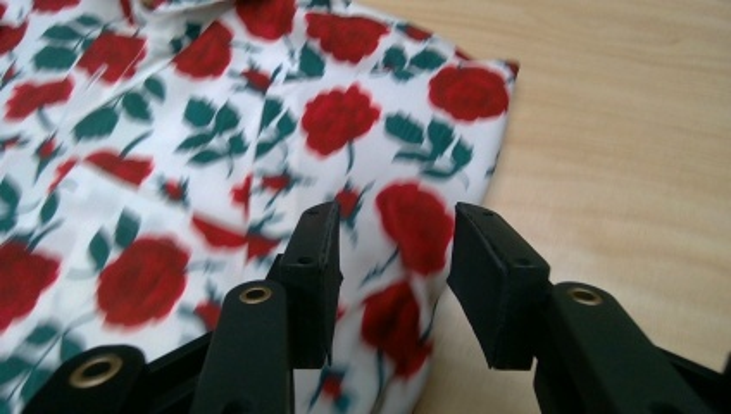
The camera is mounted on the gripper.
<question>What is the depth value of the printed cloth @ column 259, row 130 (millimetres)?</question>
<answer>about 162 mm</answer>
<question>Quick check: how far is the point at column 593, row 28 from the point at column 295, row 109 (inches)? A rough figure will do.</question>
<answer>about 6 in</answer>
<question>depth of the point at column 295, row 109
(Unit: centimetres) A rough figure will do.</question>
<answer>about 17 cm</answer>
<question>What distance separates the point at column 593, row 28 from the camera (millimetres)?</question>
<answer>about 192 mm</answer>
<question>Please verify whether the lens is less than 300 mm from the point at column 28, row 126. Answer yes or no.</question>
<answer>yes</answer>
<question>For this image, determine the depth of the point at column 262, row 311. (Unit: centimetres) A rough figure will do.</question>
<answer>about 6 cm</answer>
